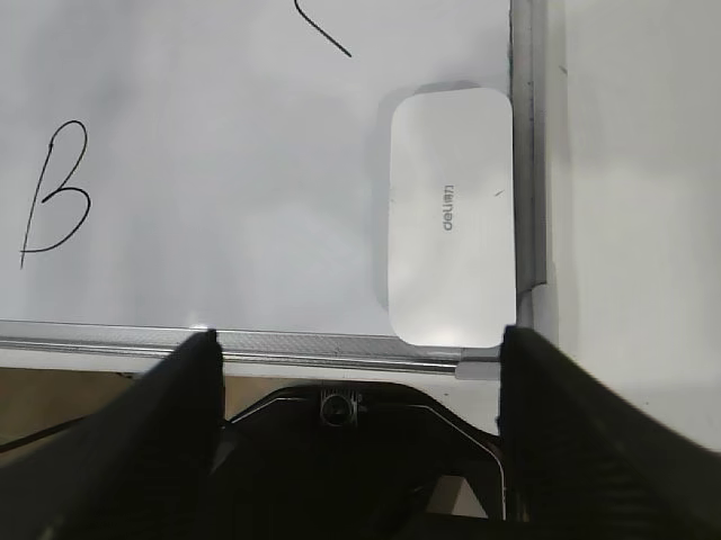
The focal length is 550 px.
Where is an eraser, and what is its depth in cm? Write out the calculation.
Location: (451, 217)
Endpoints: (450, 89), (450, 347)
Size in pixels = 347 - 89 = 258 px
Actual size ≈ 13.3 cm
Distance = focal length * actual size / size in pixels = 550 * 13.3 / 258 = 28.4 cm
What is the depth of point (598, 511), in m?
0.076
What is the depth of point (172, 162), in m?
0.357
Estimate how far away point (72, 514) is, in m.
0.062
